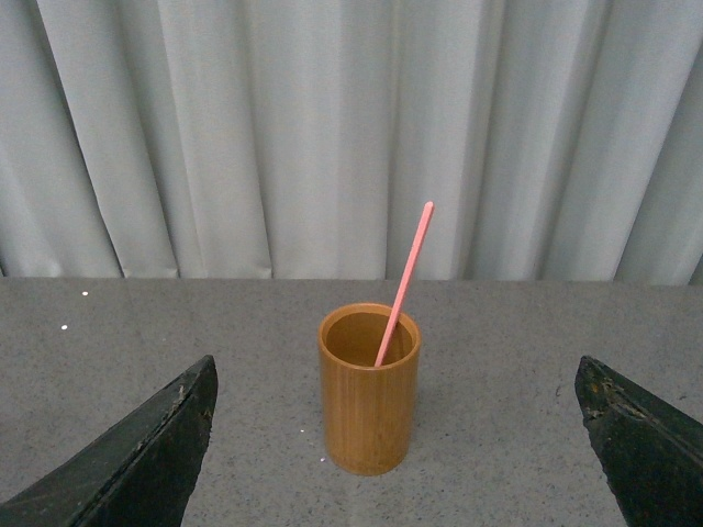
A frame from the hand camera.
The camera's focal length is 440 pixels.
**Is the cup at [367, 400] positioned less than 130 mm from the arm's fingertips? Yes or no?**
No.

